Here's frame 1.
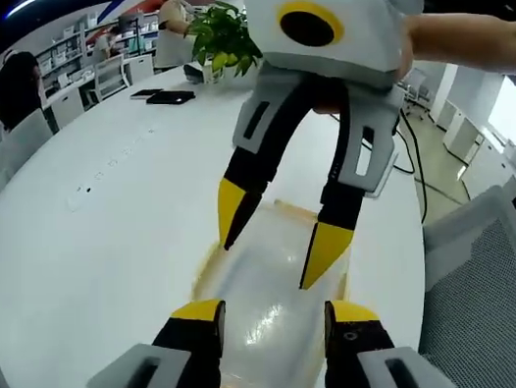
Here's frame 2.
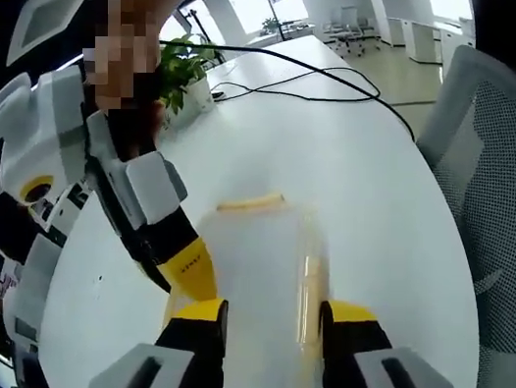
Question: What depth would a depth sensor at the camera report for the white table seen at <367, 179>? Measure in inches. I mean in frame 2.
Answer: 8.9

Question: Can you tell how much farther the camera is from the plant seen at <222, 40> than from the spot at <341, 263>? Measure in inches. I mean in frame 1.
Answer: 10.2

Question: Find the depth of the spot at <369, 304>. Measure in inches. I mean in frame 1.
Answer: 7.6

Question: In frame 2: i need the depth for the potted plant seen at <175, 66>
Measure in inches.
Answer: 19.9

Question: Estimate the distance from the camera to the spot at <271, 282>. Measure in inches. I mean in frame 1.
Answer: 8.5

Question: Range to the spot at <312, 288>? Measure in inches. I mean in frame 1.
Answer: 8.3

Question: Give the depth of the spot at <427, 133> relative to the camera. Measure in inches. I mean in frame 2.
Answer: 8.3

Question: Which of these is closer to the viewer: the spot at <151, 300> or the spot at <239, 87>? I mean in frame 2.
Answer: spot at <151, 300>

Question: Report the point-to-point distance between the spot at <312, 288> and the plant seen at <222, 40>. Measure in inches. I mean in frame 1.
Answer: 26.0

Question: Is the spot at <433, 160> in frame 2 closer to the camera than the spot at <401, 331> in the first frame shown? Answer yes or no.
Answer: no

